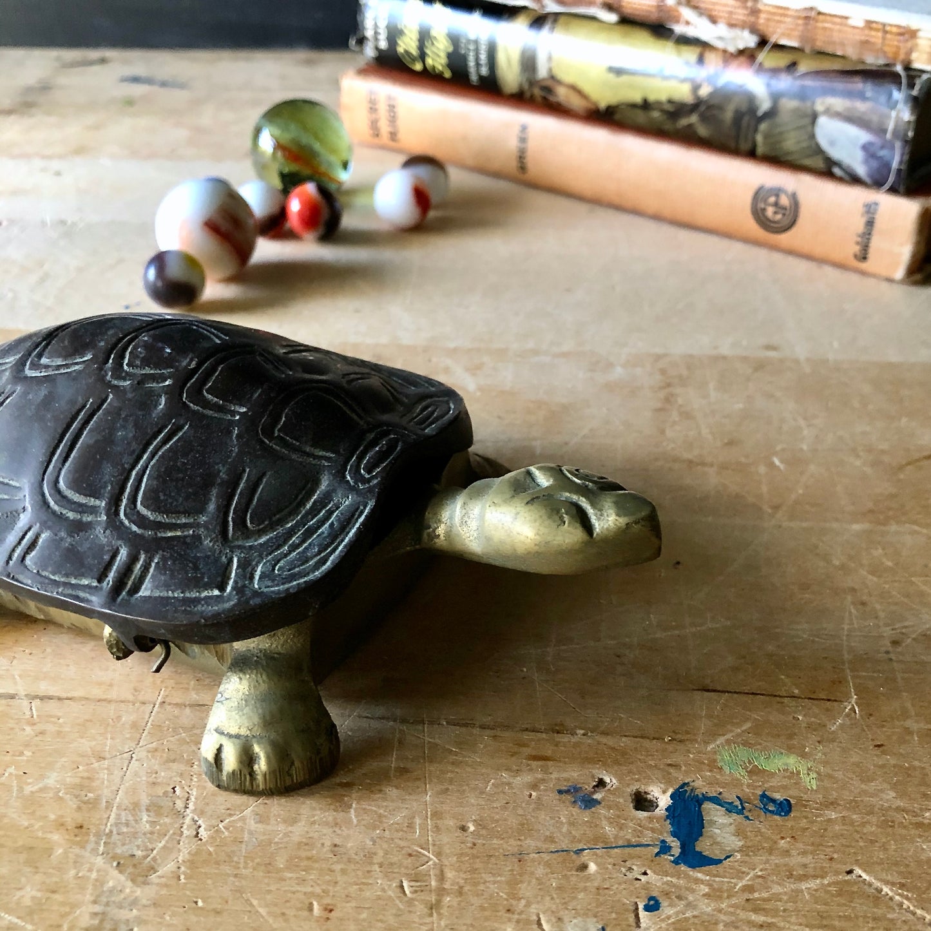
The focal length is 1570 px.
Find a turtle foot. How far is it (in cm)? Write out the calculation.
Location: (269, 719)
Edges: (258, 794), (284, 629)
Apparent size = √((284 − 258)² + (794 − 629)²) = 167 px
Actual size ≈ 2.7 cm
Depth = focal length × actual size / apparent size = 1570 × 2.7 / 167 = 25.4 cm
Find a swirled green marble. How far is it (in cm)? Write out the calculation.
Location: (301, 145)
Edges: (252, 135), (351, 156)
Apparent size = √((351 − 252)² + (156 − 135)²) = 101 px
Actual size ≈ 2.8 cm
Depth = focal length × actual size / apparent size = 1570 × 2.8 / 101 = 43.5 cm
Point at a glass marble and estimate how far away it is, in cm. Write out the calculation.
Location: (207, 225)
Edges: (167, 194), (249, 257)
Apparent size = √((249 − 167)² + (257 − 194)²) = 103 px
Actual size ≈ 2.6 cm
Depth = focal length × actual size / apparent size = 1570 × 2.6 / 103 = 39.6 cm
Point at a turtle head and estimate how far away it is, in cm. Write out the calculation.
Location: (545, 522)
Edges: (426, 518), (658, 526)
Apparent size = √((658 − 426)² + (526 − 518)²) = 232 px
Actual size ≈ 3.7 cm
Depth = focal length × actual size / apparent size = 1570 × 3.7 / 232 = 25.0 cm
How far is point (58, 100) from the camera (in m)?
0.530
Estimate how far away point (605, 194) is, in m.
0.443
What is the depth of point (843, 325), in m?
0.378
